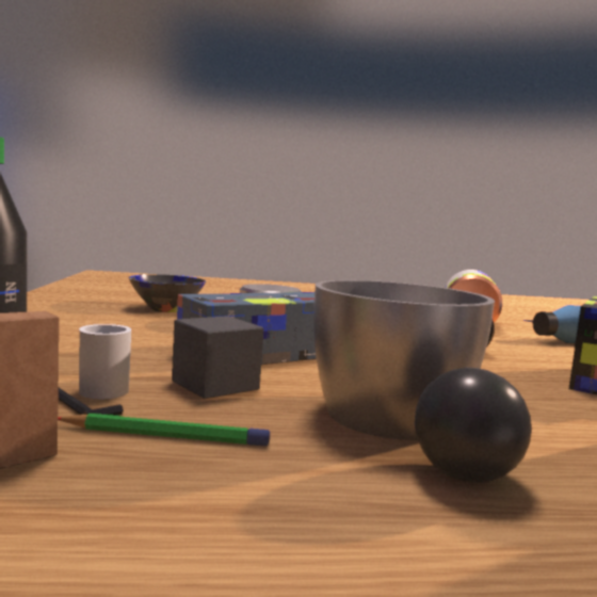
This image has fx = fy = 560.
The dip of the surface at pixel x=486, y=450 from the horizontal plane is 86°.
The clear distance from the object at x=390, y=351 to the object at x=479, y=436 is 1.0cm.
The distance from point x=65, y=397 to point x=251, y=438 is 13.1cm.
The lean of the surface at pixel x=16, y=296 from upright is 0°.
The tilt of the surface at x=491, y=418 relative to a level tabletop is 63°.
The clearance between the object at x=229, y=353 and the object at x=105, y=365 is 3.5cm.
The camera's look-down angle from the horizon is 8°.
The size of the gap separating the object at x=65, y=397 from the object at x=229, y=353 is 5.9cm.
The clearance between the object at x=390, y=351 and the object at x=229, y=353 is 4.3cm.
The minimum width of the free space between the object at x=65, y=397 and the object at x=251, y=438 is 0.6cm.
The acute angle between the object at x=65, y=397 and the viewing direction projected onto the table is 45°.
